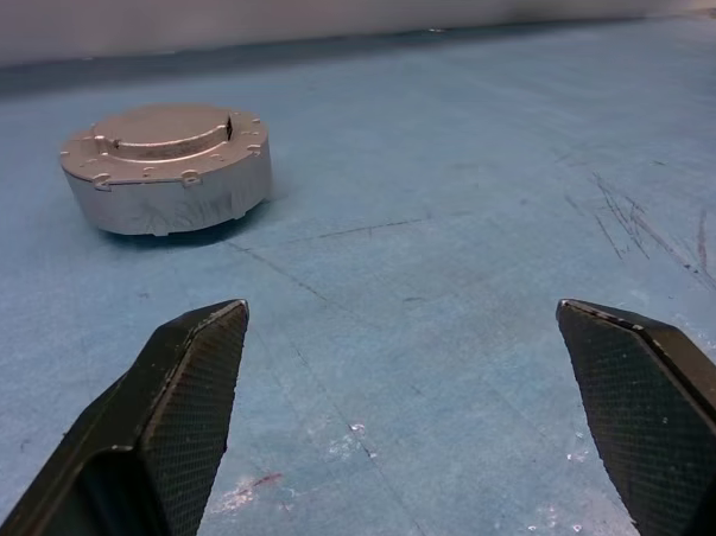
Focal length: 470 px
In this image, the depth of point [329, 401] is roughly 15.1 cm.
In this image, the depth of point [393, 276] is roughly 20.5 cm.
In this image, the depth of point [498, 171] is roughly 29.8 cm.
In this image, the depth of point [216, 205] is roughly 22.1 cm.
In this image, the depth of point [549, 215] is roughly 25.2 cm.
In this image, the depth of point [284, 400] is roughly 15.1 cm.
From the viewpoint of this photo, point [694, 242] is 23.2 cm away.
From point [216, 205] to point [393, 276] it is 9.0 cm.
